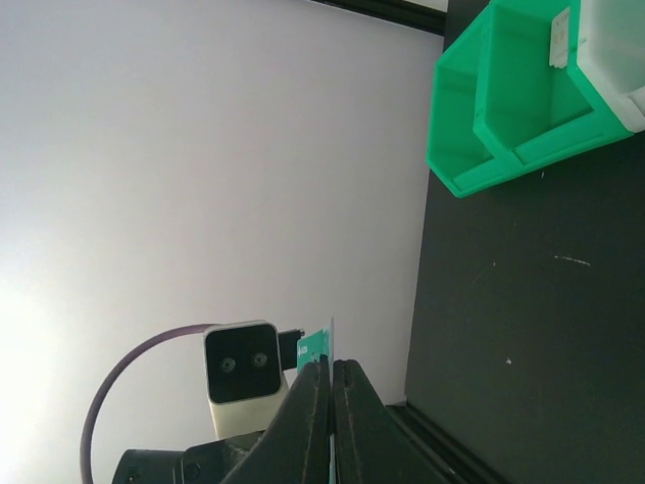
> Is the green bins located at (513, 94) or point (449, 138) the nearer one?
I'd say the green bins located at (513, 94).
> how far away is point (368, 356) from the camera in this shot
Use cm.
Estimated at 71.8 centimeters.
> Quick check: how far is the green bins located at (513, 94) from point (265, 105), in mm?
About 430 millimeters apart.
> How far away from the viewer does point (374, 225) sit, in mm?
733 millimeters from the camera.
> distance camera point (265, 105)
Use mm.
705 millimeters or so.
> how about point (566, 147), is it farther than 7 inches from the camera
Yes
